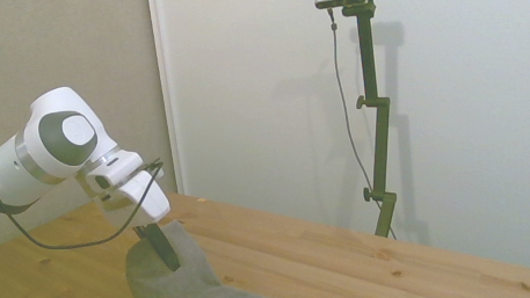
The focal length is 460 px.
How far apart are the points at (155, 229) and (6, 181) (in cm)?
24.4
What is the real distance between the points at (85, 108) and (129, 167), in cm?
12.5
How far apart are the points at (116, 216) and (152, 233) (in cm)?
7.8
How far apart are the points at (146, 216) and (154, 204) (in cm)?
2.5
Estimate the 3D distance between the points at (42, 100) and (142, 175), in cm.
19.1
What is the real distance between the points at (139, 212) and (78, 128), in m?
0.157
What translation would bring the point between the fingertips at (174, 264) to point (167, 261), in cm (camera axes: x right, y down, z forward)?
-1.1, -1.0, -1.4
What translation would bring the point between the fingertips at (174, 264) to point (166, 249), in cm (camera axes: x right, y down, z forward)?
-1.3, -2.9, -1.4
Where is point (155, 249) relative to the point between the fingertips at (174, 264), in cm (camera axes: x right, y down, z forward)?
-3.0, -2.8, -1.1
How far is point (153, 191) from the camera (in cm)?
67.9
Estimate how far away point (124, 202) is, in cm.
72.6
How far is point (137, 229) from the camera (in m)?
0.767
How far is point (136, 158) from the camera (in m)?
0.694
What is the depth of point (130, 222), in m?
0.750
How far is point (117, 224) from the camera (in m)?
0.804
